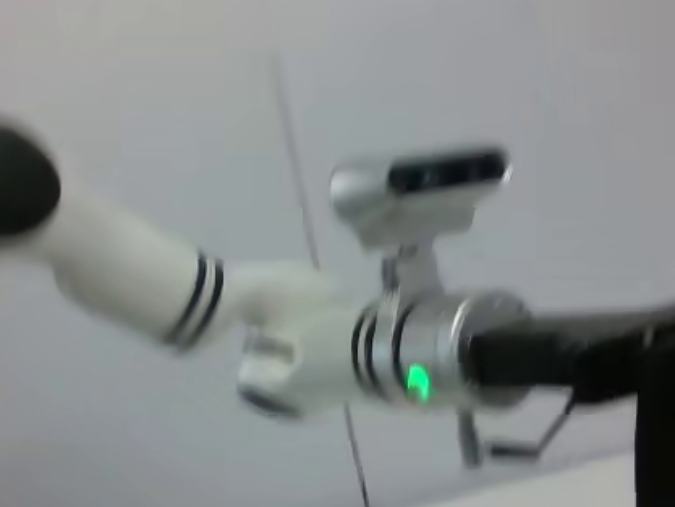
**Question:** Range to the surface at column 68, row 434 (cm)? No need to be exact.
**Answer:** 89 centimeters

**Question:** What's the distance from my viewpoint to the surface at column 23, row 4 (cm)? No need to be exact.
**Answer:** 87 centimeters

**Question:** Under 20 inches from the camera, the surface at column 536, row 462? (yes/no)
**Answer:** no

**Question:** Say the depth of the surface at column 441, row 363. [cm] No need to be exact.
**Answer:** 49 centimeters

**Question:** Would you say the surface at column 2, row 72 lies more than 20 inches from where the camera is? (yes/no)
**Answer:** yes

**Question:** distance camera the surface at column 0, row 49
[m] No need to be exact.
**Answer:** 0.87 meters

